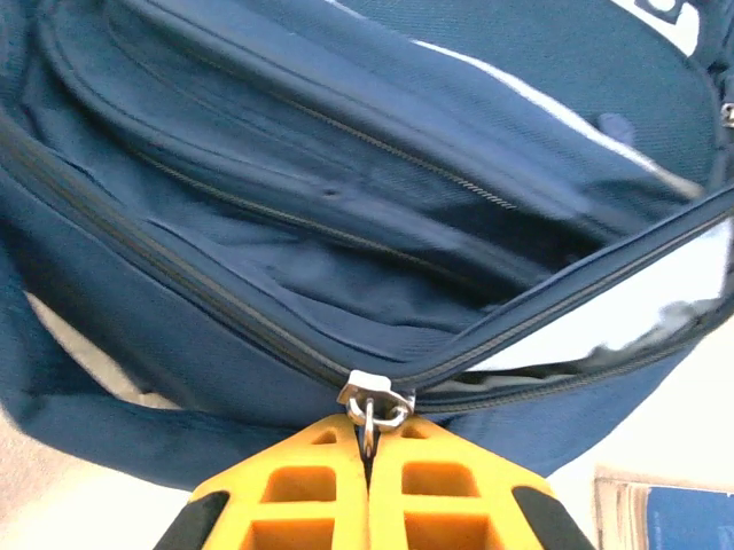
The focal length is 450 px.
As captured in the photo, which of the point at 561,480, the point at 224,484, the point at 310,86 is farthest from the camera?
the point at 561,480

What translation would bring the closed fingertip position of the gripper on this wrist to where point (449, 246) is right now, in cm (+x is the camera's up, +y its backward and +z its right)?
(4.4, -5.3, 2.6)

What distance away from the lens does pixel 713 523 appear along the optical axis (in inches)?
7.91

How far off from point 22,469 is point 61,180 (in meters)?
0.096

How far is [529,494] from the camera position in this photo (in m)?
0.061

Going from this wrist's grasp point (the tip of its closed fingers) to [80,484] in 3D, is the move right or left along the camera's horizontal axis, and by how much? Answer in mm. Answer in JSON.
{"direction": "left", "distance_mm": 94}

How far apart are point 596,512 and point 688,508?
4.4cm

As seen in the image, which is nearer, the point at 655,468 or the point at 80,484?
the point at 80,484

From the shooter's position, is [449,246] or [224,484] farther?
[449,246]

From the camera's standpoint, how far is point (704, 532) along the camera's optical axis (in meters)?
0.198

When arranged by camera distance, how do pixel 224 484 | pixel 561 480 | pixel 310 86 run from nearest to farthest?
pixel 224 484
pixel 310 86
pixel 561 480

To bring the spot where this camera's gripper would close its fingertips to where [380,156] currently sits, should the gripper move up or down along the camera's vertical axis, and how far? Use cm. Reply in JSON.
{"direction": "up", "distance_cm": 7.2}

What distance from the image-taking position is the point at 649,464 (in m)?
0.210

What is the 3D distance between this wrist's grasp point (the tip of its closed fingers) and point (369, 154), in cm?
8.8

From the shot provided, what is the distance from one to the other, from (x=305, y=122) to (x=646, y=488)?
215mm

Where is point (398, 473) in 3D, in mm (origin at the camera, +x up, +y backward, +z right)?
(-30, -69, 5)

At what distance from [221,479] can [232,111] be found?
0.372 feet

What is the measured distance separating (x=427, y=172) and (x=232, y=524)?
116 millimetres

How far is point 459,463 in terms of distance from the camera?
0.071 m

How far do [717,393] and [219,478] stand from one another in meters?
0.266

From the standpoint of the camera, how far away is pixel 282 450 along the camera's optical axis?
0.075 meters

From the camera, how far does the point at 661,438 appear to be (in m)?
0.216

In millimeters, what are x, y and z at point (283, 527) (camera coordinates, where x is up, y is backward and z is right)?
(-33, -59, -10)

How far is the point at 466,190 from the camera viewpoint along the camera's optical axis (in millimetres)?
147

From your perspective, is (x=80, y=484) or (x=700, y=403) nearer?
(x=80, y=484)

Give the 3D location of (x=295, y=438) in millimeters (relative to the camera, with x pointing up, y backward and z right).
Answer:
(-29, -80, -12)

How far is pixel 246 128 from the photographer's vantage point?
142mm
